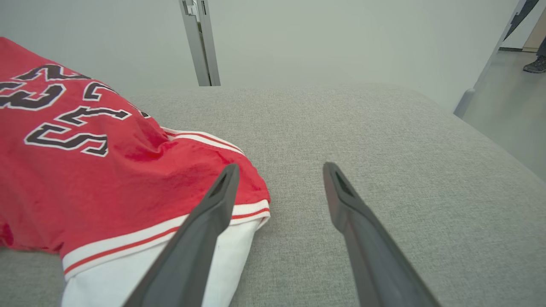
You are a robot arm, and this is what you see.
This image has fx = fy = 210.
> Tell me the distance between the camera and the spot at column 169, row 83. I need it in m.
~0.732 meters
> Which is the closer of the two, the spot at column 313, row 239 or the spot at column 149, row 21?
The spot at column 313, row 239
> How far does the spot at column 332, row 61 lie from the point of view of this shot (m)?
~0.702 meters
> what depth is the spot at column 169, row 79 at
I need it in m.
~0.722 meters
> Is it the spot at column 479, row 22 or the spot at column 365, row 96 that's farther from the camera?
The spot at column 479, row 22
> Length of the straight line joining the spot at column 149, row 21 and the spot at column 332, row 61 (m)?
~0.580 meters
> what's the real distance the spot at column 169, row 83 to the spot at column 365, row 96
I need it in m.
~0.646 meters
